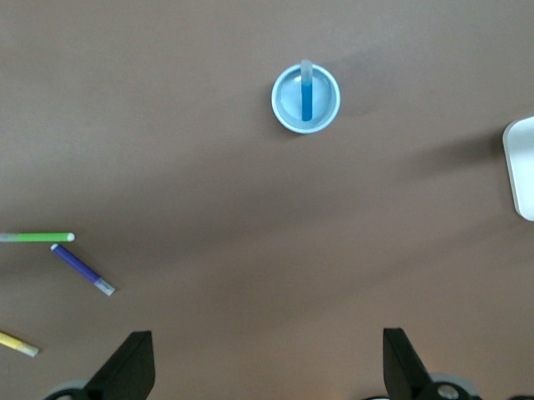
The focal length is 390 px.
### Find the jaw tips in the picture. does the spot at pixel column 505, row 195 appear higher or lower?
In the picture, the spot at pixel column 505, row 195 appears higher than the jaw tips.

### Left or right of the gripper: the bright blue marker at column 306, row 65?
Confirmed: right.

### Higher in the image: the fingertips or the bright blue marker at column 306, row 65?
In the image, the bright blue marker at column 306, row 65 appears higher than the fingertips.

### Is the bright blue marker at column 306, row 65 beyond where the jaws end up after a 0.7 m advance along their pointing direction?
nope

